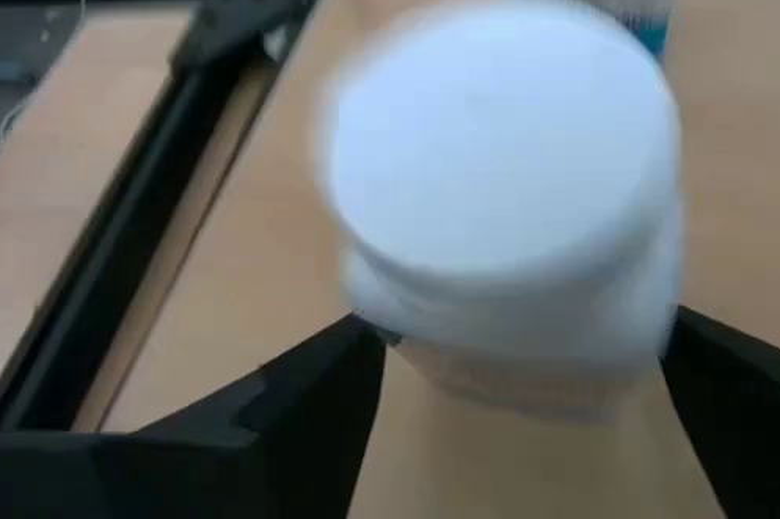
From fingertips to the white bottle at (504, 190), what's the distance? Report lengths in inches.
It's 2.2 inches.
